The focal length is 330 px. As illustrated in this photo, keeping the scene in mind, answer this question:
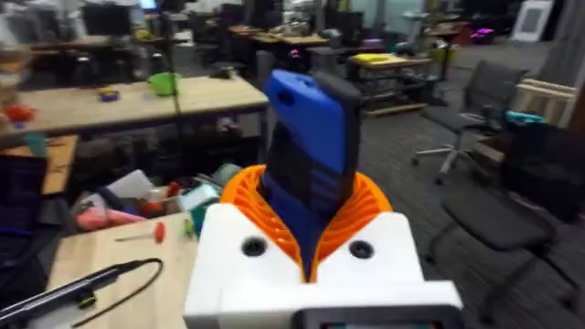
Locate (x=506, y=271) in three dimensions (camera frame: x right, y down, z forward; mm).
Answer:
(1395, 746, 2214)

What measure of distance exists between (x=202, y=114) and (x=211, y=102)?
0.147 metres

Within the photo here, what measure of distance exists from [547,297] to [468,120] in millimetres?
1580

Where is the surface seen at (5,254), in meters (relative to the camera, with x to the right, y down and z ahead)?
(-0.696, 0.227, 0.797)

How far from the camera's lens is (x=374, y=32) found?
5361 mm

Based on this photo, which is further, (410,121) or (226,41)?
(226,41)

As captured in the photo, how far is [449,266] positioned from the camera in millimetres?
2256

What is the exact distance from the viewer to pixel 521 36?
18.524 ft

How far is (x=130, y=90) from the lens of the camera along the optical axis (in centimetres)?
256.8

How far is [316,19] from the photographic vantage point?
4697mm

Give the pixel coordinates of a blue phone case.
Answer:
(313, 137)

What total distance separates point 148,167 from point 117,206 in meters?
1.662

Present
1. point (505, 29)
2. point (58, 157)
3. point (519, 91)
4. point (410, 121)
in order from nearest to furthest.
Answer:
point (58, 157) < point (519, 91) < point (410, 121) < point (505, 29)

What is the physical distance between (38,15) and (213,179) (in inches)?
147.13

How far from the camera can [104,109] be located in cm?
215.9

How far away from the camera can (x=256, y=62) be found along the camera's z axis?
5.651 m

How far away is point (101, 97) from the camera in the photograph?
2.335 metres

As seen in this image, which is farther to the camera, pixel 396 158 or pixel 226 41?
pixel 226 41
